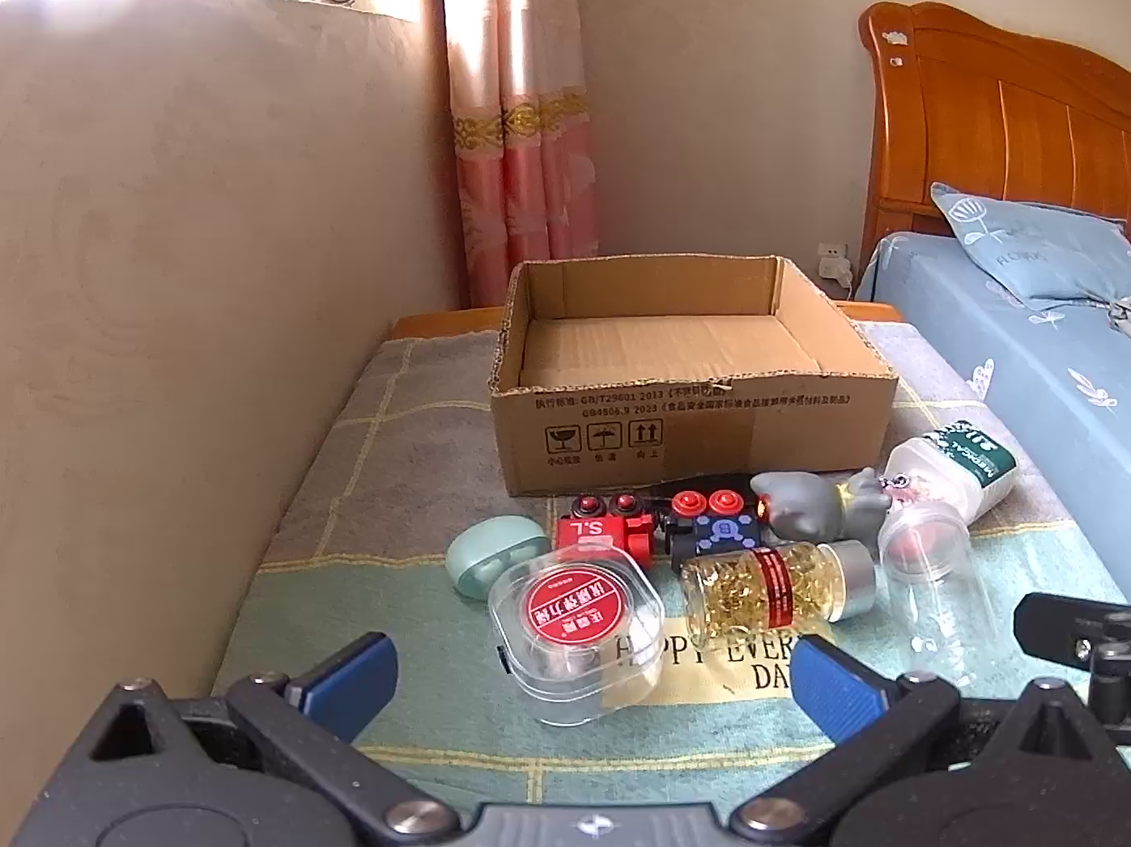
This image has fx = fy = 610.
**Planning a pinch grasp: is the red label @ (571,604) narrower than the 1.8 centimetres finger gap?**
no

**quick check: the cardboard box or the red label @ (571,604) closer to cam? Answer in a sentence.**
Looking at the cardboard box and the red label @ (571,604), what sits nearer the lens is the red label.

